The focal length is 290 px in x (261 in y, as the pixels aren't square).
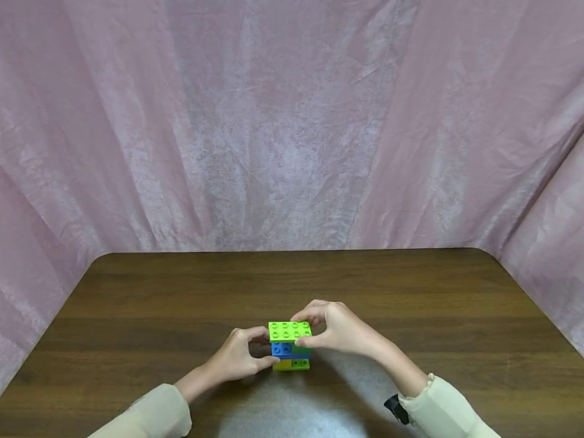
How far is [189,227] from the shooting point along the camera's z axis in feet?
2.287

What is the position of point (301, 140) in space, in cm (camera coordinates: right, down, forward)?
(1.6, -15.8, 53.8)

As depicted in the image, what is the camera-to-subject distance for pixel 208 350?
0.539 metres

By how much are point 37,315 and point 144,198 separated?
1.091ft

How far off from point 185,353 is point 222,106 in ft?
1.635

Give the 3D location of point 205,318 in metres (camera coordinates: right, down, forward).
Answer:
(-0.181, 0.228, 0.595)

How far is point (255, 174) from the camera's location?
59.0cm

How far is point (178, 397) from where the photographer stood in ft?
1.210

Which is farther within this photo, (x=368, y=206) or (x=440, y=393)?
(x=368, y=206)

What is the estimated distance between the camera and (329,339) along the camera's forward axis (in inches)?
15.91

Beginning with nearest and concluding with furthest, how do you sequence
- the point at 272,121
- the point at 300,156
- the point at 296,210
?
the point at 272,121
the point at 300,156
the point at 296,210

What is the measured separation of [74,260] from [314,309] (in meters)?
0.588

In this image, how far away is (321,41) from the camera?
42.6cm

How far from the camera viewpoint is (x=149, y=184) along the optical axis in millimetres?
600

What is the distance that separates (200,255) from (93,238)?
0.876 feet

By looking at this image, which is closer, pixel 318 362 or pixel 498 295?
pixel 318 362

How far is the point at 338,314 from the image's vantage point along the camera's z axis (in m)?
0.413

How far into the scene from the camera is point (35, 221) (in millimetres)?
542

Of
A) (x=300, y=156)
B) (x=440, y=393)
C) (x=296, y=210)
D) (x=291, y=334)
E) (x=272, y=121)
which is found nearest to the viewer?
(x=440, y=393)

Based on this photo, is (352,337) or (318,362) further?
(318,362)

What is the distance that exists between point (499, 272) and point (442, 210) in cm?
22.2

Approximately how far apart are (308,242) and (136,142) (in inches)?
18.11

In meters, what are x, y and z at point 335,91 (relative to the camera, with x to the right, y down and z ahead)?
(0.068, -0.228, 0.481)
